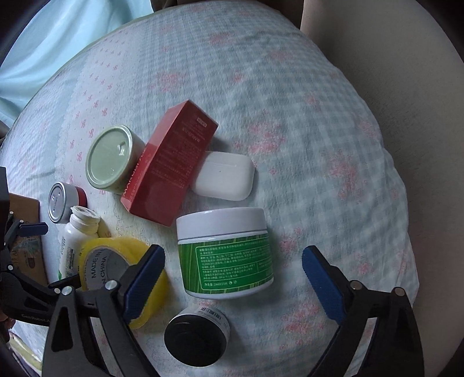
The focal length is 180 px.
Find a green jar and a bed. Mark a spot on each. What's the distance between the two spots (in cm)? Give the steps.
Green jar: at (226, 255), depth ~ 9.8 cm
Bed: at (290, 101), depth ~ 17.9 cm
Offset across the image ~ 16.3 cm
Depth offset = 17.9 - 9.8 = 8.1 cm
Total distance = sqrt(offset across the image**2 + depth offset**2) = sqrt(16.3**2 + 8.1**2) = 18.2 cm
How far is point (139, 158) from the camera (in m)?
0.148
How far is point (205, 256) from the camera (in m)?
0.099
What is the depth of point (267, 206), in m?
0.160
